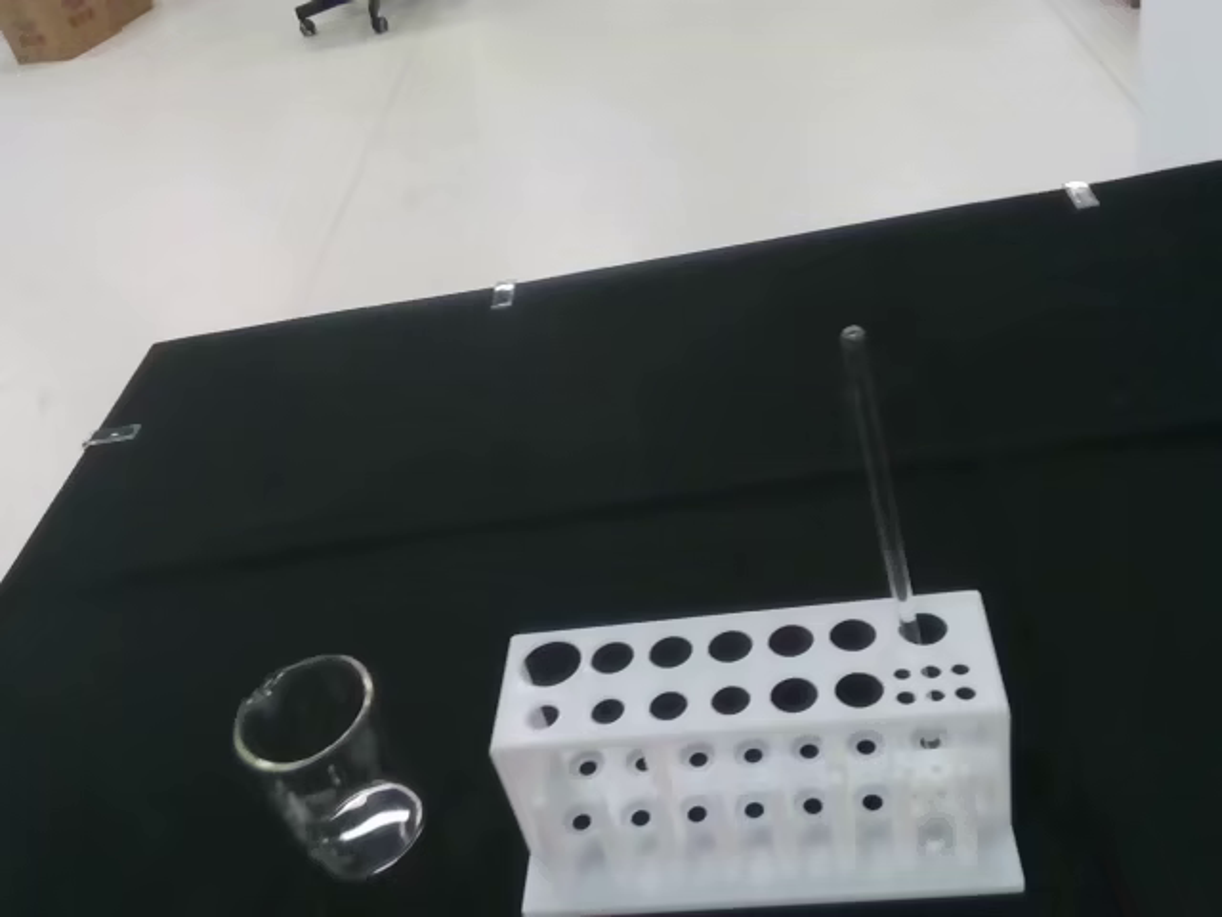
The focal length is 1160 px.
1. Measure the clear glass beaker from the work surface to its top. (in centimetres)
around 9.3cm
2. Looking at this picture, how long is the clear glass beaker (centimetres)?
around 11.5cm
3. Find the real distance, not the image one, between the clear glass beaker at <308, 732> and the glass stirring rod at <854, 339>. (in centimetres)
around 34.1cm
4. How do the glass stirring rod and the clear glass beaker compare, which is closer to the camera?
the glass stirring rod
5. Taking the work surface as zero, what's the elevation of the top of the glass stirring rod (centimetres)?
around 24.3cm
